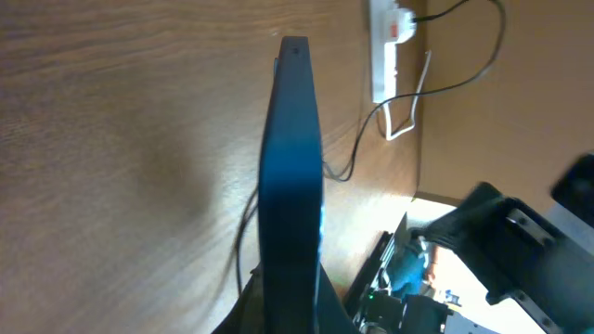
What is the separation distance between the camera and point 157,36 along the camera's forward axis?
20.4 cm

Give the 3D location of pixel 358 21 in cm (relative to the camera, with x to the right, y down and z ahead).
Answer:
(9.3, -22.2, 45.6)

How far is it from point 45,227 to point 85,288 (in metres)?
0.05

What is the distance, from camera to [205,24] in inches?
9.21

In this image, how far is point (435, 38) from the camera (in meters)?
0.79

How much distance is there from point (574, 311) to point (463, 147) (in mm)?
731

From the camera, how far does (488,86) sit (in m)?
0.76

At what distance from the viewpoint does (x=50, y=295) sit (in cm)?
17.2

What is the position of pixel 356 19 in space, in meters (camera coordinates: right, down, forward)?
(0.089, -0.224, 0.452)

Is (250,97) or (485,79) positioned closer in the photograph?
(250,97)

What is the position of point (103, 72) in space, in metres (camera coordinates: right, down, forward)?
(-0.117, -0.057, 0.179)

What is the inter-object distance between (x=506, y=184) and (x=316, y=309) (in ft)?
3.13

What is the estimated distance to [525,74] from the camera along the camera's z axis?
27.61 inches

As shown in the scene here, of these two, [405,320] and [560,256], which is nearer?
[560,256]

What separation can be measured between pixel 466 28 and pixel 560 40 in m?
0.19

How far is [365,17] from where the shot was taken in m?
0.48

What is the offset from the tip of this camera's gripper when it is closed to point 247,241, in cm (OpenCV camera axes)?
(-5.1, 4.2, 21.6)

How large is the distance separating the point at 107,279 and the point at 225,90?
6.55 inches

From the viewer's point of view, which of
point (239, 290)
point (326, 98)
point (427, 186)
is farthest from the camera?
point (427, 186)

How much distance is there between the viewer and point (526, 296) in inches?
8.97

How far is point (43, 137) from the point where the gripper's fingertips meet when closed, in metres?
0.16

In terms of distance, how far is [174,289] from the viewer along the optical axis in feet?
0.80

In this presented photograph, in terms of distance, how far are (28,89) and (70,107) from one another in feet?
0.06

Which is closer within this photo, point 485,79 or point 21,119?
point 21,119

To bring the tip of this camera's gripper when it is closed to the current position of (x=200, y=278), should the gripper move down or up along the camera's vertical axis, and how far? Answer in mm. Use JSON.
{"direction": "down", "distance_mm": 64}

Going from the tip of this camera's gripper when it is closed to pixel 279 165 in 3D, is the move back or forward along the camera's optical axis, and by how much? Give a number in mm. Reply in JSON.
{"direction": "back", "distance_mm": 41}

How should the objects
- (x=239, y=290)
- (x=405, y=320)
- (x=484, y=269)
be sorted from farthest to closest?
(x=405, y=320), (x=239, y=290), (x=484, y=269)
